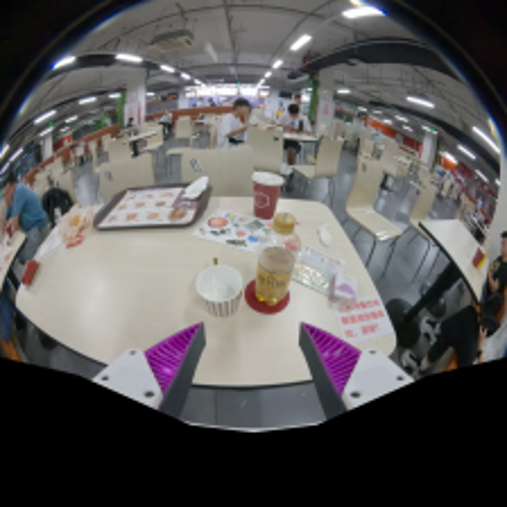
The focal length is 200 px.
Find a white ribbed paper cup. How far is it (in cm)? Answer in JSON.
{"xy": [218, 288], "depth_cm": 37.0}
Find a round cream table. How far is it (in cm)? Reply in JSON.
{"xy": [102, 284], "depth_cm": 35.3}
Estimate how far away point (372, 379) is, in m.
0.064
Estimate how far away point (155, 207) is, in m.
0.589
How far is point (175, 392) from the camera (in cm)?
6.9
